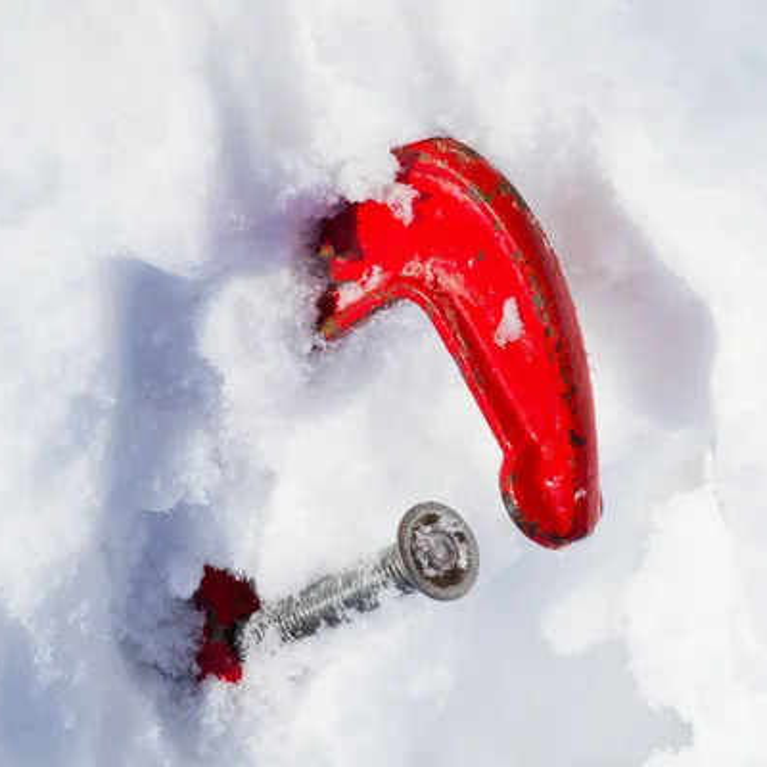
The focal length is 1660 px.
Query: Which one's further back, pixel (x=564, y=654) or the red metal clamp at (x=493, y=357)?
Result: pixel (x=564, y=654)
Query: Depth of the shiny metal thread at (x=365, y=583) from the viewer? Use mm. Roughly is fine.
Result: 373 millimeters
Query: Straight-line distance, the shiny metal thread at (x=365, y=583) to pixel (x=635, y=271)? Use mm. Roughly is fine.
Result: 96 millimeters
Query: From where this photo was taken, how far away is pixel (x=73, y=591)? Use mm. Roughly is fine.
Result: 373 millimeters
Query: How far away from the viewer does pixel (x=635, y=271) sit? Use mm. Roughly is fine.
Result: 392 millimeters
Query: Checking: how far is pixel (x=555, y=608) from my camera right now? Use mm. Roughly is fine.
Result: 450 millimeters
